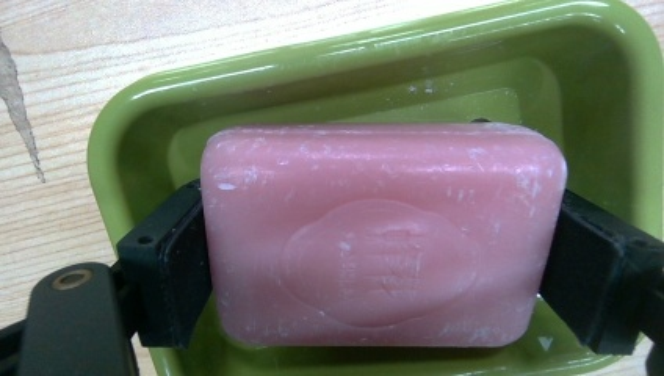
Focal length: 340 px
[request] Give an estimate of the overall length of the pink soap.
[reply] 74 mm end to end.
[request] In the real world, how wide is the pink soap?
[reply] That'd be about 50 mm.
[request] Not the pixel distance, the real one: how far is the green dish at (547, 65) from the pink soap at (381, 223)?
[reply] Looks like 63 mm.
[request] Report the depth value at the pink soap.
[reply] Looks like 69 mm.
